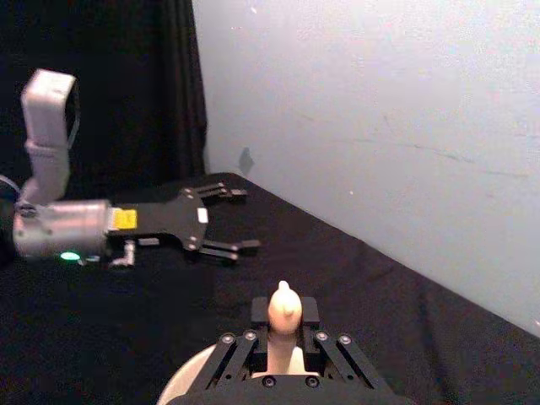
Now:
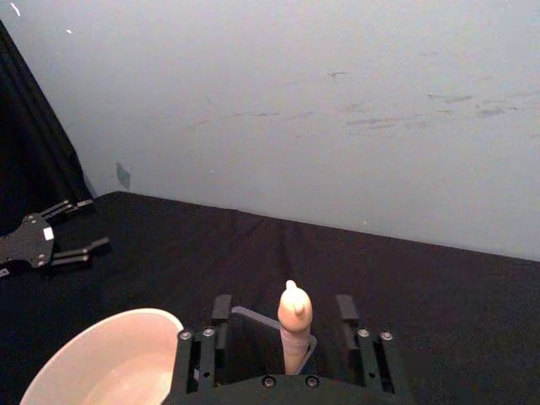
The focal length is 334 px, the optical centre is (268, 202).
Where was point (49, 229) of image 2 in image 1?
[203, 210]
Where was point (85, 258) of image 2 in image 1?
[234, 257]
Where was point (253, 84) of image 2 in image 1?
[456, 121]
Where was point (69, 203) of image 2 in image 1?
[222, 187]
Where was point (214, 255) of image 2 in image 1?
[339, 288]
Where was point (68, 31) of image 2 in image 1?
[253, 10]
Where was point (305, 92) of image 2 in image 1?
[530, 150]
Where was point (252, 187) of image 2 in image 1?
[396, 227]
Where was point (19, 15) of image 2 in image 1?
out of view
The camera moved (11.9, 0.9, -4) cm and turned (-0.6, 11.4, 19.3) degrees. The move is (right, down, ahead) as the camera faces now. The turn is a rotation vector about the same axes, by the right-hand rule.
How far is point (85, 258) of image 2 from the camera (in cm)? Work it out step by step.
Match in image 1: (234, 257)
Lens distortion: small
Corrected for the turn = (234, 257) rotated by (0.6, -11.4, -19.3) degrees = (187, 275)
Disparity in x = 187 - 85 = 102 px
Pixels from centre = 187 - 268 = -81 px
Depth = (focal length · move right - pixels from centre · move ahead) / disparity = (334 · 11.9 - (-81) · (-4)) / 102 = (3974.6 - 324) / 102 = 3650.6 / 102 = 35.8 cm
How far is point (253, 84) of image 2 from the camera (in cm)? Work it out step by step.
Match in image 1: (456, 121)
Lens distortion: small
Corrected for the turn = (456, 121) rotated by (0.6, -11.4, -19.3) degrees = (344, 81)
Disparity in x = 344 - 253 = 91 px
Pixels from centre = 344 - 268 = 76 px
Depth = (focal length · move right - pixels from centre · move ahead) / disparity = (334 · 11.9 - 76 · (-4)) / 91 = (3974.6 - (-304)) / 91 = 4278.6 / 91 = 47.0 cm
